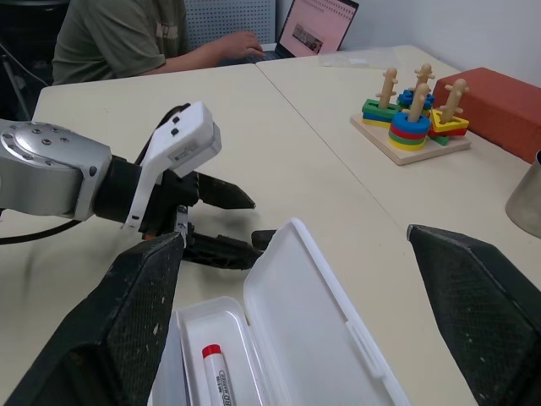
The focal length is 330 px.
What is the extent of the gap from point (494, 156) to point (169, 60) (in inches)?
30.40

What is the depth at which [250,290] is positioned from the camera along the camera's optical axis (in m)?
0.268

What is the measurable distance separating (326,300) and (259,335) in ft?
0.267

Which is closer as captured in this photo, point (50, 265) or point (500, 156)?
point (50, 265)

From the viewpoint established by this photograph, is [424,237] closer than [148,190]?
Yes

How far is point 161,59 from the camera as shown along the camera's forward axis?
2.799 ft

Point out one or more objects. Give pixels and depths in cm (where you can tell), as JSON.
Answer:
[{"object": "laptop", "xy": [317, 27]}, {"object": "person", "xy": [126, 38], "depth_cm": 81.1}]

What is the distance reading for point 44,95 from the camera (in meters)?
0.630

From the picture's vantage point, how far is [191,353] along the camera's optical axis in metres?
0.261

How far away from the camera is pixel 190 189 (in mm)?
276

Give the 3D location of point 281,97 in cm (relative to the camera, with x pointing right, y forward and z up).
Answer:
(2.8, 60.7, 19.1)

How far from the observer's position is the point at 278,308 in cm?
23.9

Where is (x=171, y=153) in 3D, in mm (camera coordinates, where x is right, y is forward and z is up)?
(-67, 236, 35)

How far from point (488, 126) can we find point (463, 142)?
0.061 meters

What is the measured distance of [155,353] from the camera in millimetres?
78

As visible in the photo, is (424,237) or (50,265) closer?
(424,237)

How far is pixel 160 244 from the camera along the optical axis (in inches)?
3.41

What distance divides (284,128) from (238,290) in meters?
0.294
